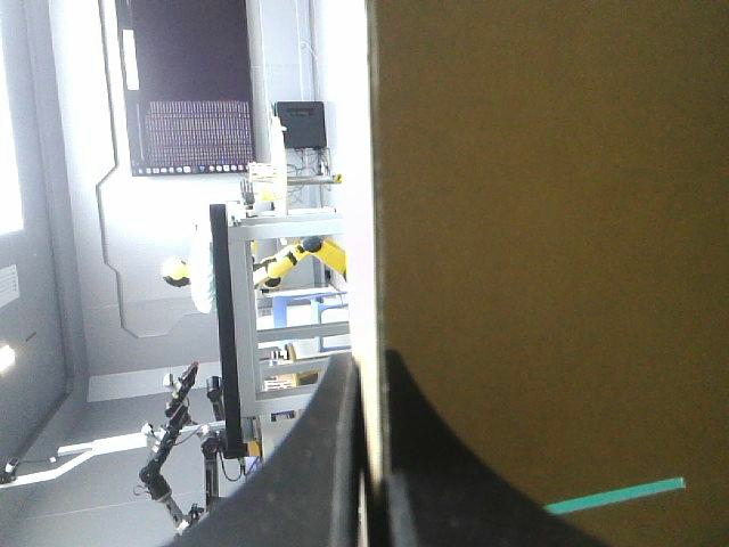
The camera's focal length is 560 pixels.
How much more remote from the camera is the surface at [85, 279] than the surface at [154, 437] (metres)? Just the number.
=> 2.81
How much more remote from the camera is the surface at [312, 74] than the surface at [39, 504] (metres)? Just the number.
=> 1.03
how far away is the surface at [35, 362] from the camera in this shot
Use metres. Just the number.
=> 4.20
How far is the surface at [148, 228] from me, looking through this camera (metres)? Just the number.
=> 4.66
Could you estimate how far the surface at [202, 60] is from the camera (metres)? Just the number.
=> 4.57
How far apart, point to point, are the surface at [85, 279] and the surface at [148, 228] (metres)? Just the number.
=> 0.65
